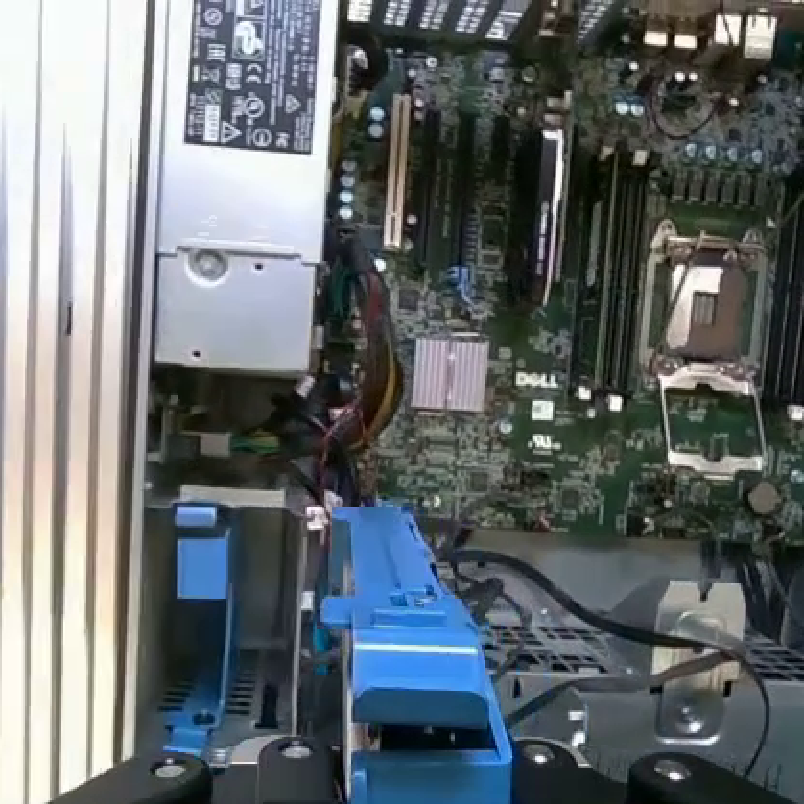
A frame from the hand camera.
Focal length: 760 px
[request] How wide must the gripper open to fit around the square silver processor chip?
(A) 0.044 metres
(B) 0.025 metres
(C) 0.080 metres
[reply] A
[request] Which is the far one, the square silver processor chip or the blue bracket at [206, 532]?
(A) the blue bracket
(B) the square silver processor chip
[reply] B
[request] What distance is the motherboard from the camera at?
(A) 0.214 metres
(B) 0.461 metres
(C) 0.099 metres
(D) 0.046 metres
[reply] B
